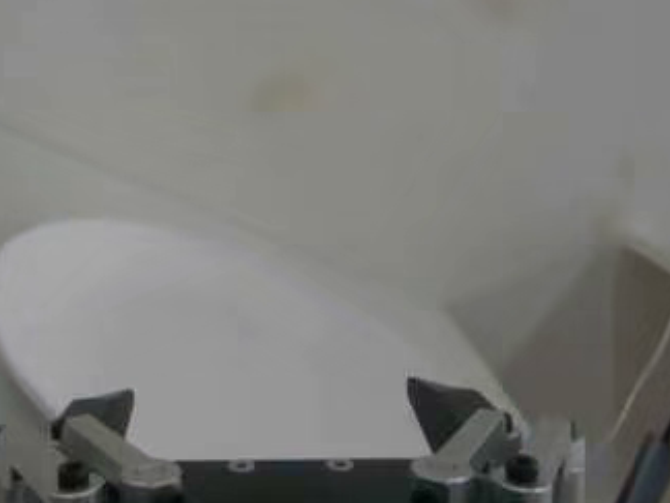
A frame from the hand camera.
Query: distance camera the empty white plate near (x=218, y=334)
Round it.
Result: 44 centimeters
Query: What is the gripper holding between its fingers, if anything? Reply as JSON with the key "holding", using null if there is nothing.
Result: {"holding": null}
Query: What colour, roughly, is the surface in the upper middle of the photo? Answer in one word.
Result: Grey
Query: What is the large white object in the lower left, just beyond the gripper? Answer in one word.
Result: Plate
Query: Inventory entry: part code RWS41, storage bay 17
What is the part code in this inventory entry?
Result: The part code is RWS41.
